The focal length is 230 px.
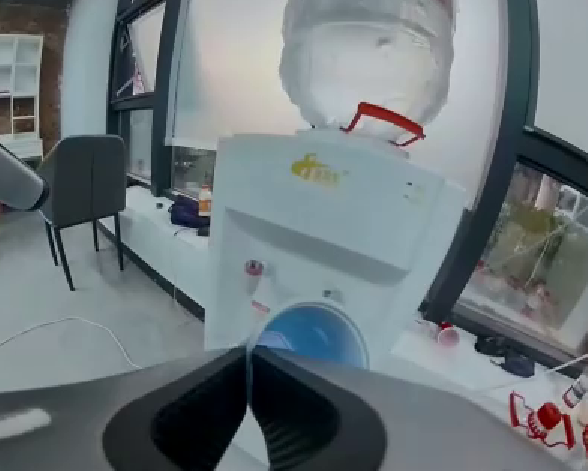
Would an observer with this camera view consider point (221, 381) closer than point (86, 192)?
Yes

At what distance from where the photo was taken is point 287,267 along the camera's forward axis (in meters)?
0.323

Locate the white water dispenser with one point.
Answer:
(330,243)

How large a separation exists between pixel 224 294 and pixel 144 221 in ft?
3.104

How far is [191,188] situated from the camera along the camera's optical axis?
4.431 feet

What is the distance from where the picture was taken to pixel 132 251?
1.155 meters

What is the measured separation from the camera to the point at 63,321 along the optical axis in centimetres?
67.3

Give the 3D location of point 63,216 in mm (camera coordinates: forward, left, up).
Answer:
(670, 974, 84)

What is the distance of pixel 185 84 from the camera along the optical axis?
43.73 inches

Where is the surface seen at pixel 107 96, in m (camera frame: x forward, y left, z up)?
(1.395, 1.590, 1.260)

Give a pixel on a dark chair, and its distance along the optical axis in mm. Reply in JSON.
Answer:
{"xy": [86, 188], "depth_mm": 717}

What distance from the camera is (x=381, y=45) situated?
213 mm

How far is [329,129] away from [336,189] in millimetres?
125

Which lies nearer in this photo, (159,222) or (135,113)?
(159,222)

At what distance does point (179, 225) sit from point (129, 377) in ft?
3.532

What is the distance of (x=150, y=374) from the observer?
0.065 m

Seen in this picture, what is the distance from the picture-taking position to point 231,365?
3.44 inches

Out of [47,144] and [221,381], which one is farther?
[47,144]

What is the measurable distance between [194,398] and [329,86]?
326mm
